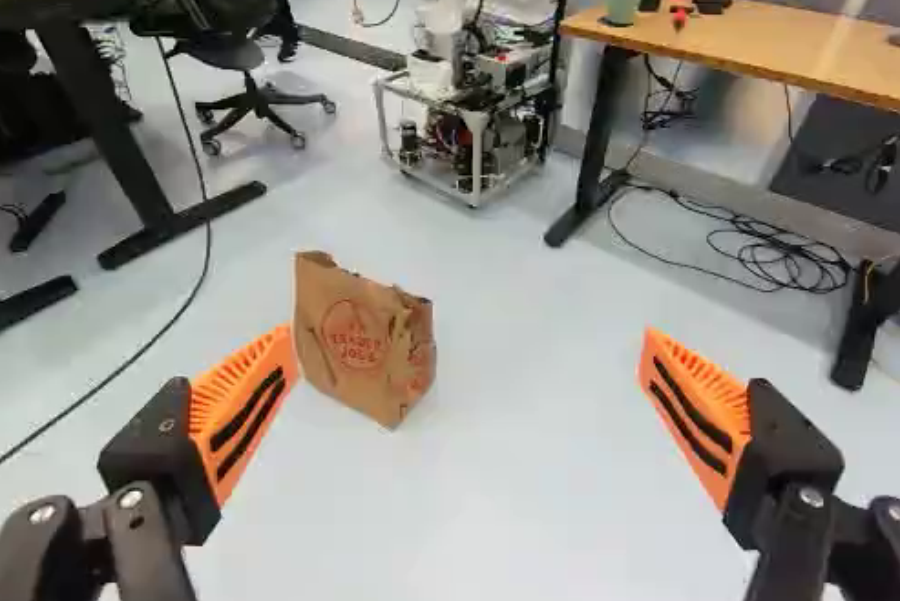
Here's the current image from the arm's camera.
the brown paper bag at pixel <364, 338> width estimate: 36 cm
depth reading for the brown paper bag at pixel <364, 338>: 100 cm
